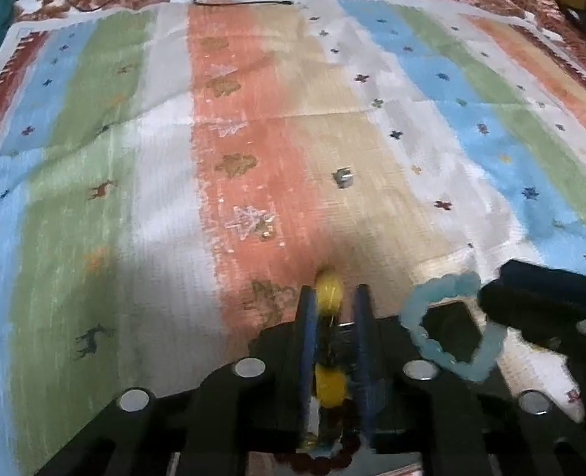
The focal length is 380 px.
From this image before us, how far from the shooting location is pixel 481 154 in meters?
0.41

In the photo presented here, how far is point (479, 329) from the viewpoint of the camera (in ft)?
0.68

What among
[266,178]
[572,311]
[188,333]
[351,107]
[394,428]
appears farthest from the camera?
[351,107]

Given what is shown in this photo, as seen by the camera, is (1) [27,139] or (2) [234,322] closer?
(2) [234,322]

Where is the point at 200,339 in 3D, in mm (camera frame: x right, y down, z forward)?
(-67, 73, 258)

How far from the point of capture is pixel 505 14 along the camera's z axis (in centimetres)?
80.3

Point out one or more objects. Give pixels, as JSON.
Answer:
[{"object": "pale blue bracelet", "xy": [449, 330]}]

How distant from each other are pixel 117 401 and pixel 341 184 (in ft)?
1.04

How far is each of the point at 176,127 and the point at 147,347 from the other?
0.25m

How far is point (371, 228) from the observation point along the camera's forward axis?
13.11 inches

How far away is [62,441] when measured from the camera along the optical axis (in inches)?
7.60

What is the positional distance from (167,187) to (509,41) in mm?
828

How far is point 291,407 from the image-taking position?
0.244 feet

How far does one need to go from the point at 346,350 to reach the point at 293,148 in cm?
30.0

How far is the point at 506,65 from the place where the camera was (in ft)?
1.94

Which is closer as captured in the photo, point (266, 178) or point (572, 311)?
point (572, 311)

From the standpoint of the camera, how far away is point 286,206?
0.34 metres

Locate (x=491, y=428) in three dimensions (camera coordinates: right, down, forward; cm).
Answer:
(3.9, 4.1, 6.3)
